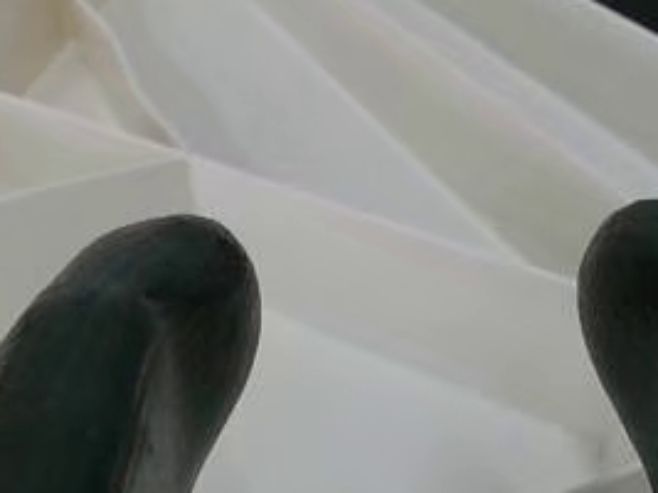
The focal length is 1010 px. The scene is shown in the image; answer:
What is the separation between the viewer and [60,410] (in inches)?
2.54

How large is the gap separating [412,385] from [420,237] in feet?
0.09

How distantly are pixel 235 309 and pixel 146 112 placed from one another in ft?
0.56

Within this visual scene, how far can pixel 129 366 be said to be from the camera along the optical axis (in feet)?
0.23

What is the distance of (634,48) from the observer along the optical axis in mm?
247

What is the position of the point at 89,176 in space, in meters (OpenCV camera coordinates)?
(-0.050, -0.015, 0.210)

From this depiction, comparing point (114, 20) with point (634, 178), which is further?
point (114, 20)

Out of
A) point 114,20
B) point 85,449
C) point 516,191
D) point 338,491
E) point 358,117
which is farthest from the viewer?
point 114,20

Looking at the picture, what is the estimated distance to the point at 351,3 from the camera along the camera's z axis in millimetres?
301

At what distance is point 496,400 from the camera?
18.3cm

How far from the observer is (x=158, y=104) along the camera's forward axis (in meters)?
0.30

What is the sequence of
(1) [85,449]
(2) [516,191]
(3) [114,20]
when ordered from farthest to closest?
(3) [114,20], (2) [516,191], (1) [85,449]

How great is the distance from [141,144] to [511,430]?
3.94 inches

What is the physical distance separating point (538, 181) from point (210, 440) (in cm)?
13.8

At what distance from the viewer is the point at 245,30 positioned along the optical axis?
1.105 ft

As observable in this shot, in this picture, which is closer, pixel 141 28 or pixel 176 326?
pixel 176 326

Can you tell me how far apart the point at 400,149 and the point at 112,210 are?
8.4 cm

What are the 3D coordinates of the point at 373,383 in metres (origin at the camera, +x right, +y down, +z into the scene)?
(0.009, 0.025, 0.192)

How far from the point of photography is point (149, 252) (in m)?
0.09

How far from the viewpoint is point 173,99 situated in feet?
0.99

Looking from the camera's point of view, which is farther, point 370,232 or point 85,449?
point 370,232

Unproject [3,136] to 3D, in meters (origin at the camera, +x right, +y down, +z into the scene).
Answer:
(-0.080, -0.027, 0.247)

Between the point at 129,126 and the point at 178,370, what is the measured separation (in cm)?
19.8
